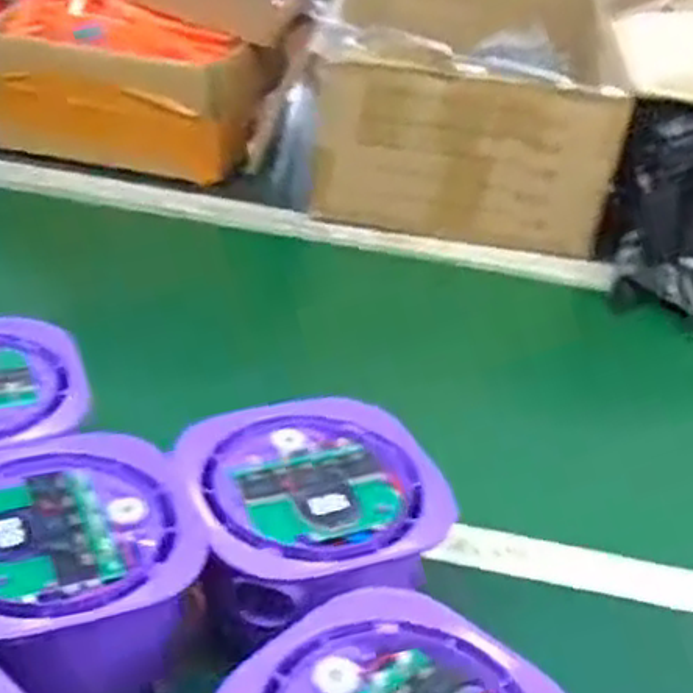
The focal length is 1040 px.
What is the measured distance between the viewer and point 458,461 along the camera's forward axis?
1.067 meters

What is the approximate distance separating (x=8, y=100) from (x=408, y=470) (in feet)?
2.448

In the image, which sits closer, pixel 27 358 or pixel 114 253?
pixel 27 358

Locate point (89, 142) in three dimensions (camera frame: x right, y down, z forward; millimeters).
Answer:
(-275, -218, 1123)

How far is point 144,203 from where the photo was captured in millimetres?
1115

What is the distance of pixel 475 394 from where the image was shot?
3.427ft

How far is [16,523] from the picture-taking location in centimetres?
51.9

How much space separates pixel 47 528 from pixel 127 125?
2.180 ft

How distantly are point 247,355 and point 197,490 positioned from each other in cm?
56.7

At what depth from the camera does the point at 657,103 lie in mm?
977

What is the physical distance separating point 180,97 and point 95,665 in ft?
2.254

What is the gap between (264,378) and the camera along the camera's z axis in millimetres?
1110

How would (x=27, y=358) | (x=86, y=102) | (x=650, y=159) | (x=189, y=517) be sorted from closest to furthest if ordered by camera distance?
1. (x=189, y=517)
2. (x=27, y=358)
3. (x=650, y=159)
4. (x=86, y=102)

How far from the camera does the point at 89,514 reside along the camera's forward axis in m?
0.526

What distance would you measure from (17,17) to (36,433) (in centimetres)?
65.1

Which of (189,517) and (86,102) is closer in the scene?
(189,517)

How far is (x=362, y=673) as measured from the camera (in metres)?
0.454

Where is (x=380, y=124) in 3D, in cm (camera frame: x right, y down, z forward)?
(3.2, -21.5, 102.1)

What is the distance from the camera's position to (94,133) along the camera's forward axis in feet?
3.658

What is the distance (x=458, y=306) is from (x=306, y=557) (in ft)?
1.740

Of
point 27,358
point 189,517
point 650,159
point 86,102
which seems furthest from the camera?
point 86,102

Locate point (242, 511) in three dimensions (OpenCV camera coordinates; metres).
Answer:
(-0.055, 0.087, 0.547)
